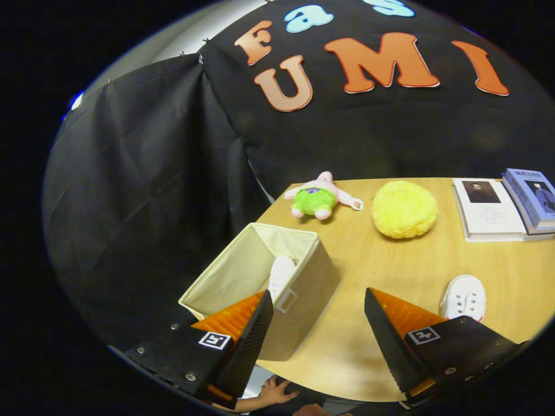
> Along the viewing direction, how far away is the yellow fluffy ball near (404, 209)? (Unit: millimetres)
Roughly 332 mm
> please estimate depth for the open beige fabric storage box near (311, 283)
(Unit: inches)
Roughly 11.1 in
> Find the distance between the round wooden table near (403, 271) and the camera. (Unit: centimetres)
Roughly 30.9 cm
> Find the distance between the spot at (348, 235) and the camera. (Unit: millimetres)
Roughly 481 mm
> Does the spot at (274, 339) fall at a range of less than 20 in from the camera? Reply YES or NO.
YES
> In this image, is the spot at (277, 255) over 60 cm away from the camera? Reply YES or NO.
NO
